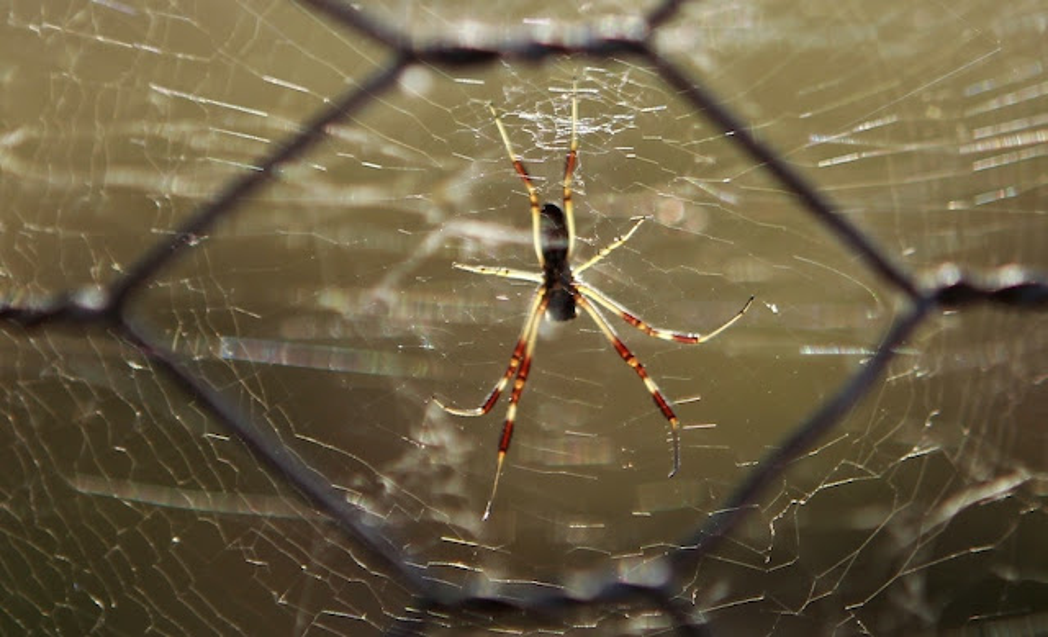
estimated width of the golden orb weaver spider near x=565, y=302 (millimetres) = 29
